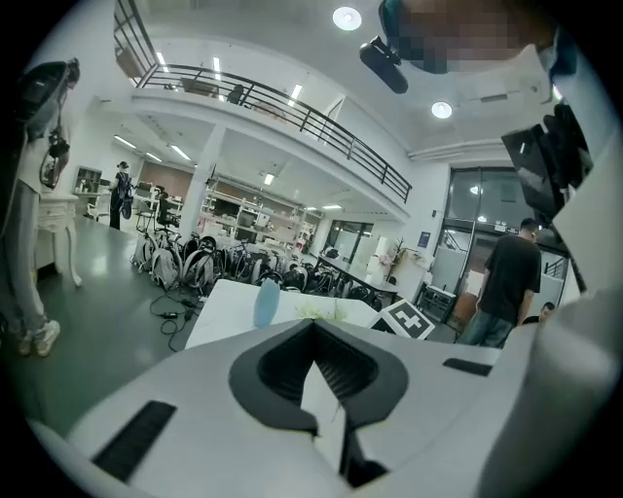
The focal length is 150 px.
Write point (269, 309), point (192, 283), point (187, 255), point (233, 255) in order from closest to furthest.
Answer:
1. point (269, 309)
2. point (192, 283)
3. point (187, 255)
4. point (233, 255)

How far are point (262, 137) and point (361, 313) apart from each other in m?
2.951

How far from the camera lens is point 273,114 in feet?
7.390

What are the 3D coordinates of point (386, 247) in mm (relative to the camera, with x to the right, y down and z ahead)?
(2360, -24, 4282)

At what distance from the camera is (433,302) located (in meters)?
3.023

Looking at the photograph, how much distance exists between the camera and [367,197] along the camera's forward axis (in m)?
3.419

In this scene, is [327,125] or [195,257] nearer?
[195,257]

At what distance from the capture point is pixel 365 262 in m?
4.731

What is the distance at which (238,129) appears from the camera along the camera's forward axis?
1.975 meters

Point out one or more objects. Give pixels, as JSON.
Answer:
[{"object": "dark shirt", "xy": [511, 282]}]

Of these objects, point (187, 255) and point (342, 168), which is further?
point (342, 168)

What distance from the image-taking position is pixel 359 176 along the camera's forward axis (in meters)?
2.985

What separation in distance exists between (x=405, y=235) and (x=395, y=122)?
342.4 centimetres

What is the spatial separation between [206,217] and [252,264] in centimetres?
140.1

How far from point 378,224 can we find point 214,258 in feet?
16.334

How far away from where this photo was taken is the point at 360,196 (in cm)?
361.3

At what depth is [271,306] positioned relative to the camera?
1.079 feet

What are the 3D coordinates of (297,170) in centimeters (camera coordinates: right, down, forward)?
(-33.8, -190.7, 334.5)
